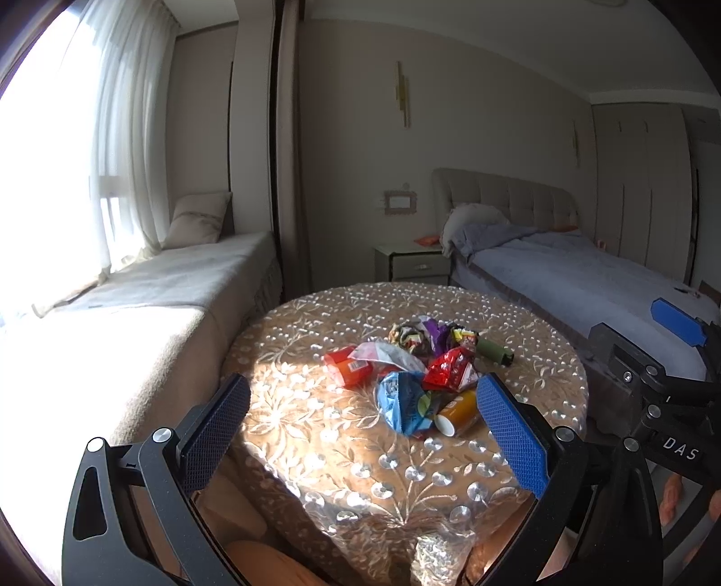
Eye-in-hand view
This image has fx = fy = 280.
which one is more distant the blue-grey cover at pixel (586, 280) or the green lighter-like tube at pixel (494, 350)
A) the blue-grey cover
B) the green lighter-like tube
Answer:
A
Give me the direct distance from the orange-red packet at pixel (347, 368) to the green lighter-like tube at pixel (494, 350).
A) 127.2 cm
B) 59.6 cm
C) 271.4 cm
D) 27.9 cm
Answer:
D
What's the depth to the white nightstand at pixel (412, 262)?
A) 186.6 cm
B) 296.8 cm
C) 471.9 cm
Answer:
A
width check, the blue wrapper at pixel (403, 401) vs 20 cm: is it wider
A) No
B) Yes
Answer:
A
Which is nearest the camera out of the round table at pixel (316, 442) and the orange-red packet at pixel (347, 368)?
A) the orange-red packet
B) the round table
Answer:
B
